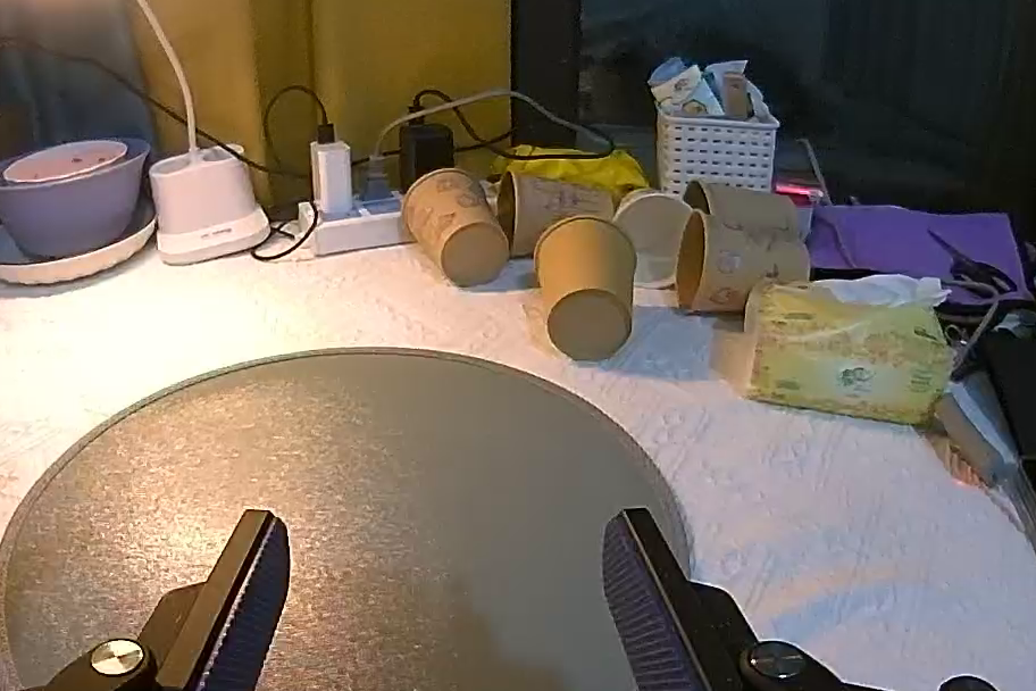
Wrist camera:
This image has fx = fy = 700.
- If a robot mixed up left and right and fetched what it thought was the right one of the desk lamp and the brown paper cup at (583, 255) in this image, which would it bring, the desk lamp or the brown paper cup?
- The desk lamp
- Suppose you stand behind the camera facing the same way. Which shoulder, right or left, is the desk lamp closer to?
- Left
